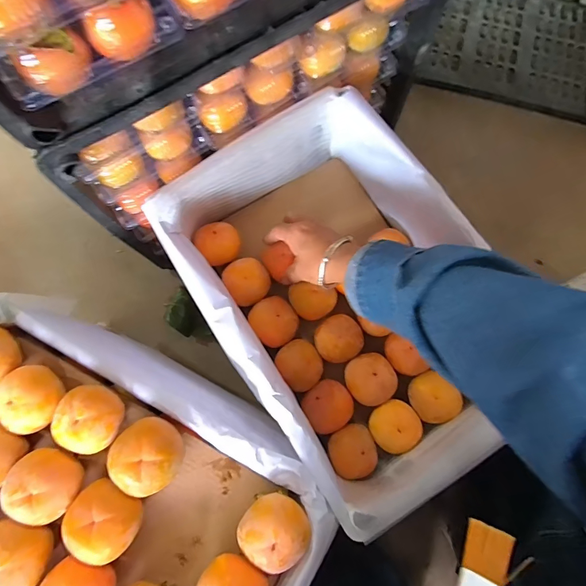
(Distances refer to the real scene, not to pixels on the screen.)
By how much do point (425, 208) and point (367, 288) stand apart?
0.15 metres

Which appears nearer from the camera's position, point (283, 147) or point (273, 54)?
point (273, 54)

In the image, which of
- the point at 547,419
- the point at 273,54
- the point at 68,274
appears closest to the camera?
the point at 547,419

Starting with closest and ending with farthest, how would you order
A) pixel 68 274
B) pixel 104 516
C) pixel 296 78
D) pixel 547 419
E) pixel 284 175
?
pixel 547 419 < pixel 104 516 < pixel 296 78 < pixel 284 175 < pixel 68 274

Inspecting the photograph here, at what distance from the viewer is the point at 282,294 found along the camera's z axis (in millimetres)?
500

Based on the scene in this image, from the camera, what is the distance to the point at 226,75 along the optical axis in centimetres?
36.9

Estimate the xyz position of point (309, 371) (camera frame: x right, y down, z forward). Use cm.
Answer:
(2.1, 9.6, 44.8)

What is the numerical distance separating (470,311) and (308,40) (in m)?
0.33

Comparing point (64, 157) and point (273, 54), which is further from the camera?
point (273, 54)

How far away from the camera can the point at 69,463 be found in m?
0.34

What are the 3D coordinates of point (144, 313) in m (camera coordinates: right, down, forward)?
(-0.265, 0.037, 0.649)

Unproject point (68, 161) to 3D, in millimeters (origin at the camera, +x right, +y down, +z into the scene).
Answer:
(-203, -119, 329)

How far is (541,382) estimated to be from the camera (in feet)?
0.70

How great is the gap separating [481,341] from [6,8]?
15.07 inches

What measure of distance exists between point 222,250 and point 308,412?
0.23 m

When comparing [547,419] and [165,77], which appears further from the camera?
[165,77]

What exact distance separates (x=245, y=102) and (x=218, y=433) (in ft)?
1.23

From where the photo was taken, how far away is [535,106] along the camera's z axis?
0.68 metres

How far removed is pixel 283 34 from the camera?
34.8cm

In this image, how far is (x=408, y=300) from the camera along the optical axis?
29.6 centimetres

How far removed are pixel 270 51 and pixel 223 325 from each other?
0.28 metres

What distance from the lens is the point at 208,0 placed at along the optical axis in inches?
12.14

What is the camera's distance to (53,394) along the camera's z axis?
36.0 centimetres
